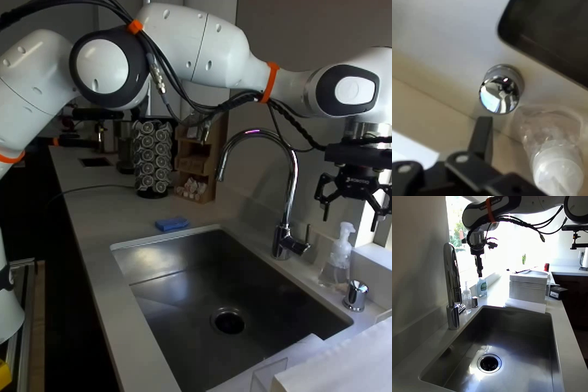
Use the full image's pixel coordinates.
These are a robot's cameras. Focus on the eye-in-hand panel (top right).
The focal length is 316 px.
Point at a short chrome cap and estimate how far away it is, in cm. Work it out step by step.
Position in the image: (500, 91)
Opposite edges: (482, 82), (520, 96)
Span in pixels = √((520 - 482)² + (96 - 82)²) = 40 px
Actual span ≈ 4.0 cm
Depth = focal length × actual span / span in pixels = 316 × 4.0 / 40 = 31.6 cm
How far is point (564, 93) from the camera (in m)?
0.369
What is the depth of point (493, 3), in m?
0.336
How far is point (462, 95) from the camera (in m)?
0.369
